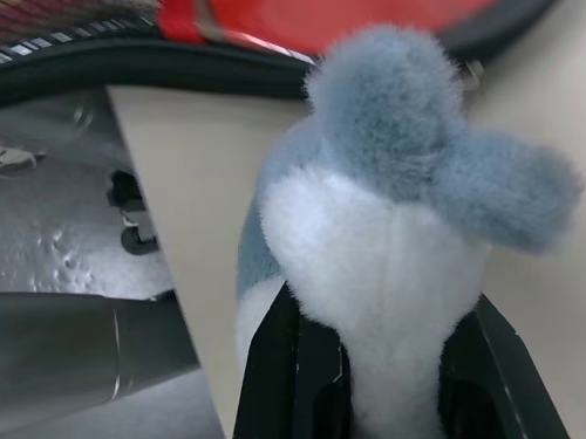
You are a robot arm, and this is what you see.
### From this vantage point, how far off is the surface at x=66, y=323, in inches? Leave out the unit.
14.2

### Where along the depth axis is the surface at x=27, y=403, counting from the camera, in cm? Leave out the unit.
33.5

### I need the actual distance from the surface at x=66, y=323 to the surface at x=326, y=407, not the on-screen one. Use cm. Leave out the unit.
35.3

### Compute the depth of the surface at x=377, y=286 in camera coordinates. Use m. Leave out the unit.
0.062

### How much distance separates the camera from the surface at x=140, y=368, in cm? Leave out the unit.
41.8

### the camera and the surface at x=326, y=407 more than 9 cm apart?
no

